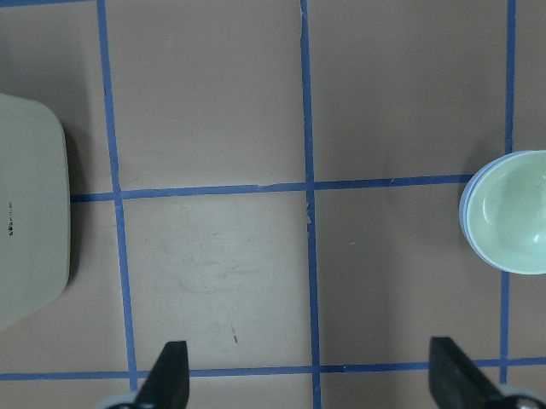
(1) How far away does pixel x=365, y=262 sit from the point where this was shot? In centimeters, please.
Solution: 49.3 cm
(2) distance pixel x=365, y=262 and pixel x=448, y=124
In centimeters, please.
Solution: 19.3 cm
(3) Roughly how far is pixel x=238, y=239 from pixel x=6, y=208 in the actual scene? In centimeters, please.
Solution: 24.4 cm
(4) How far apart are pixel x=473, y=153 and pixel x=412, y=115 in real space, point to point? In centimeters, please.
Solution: 8.7 cm
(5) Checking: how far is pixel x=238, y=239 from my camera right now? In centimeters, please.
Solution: 49.4 cm
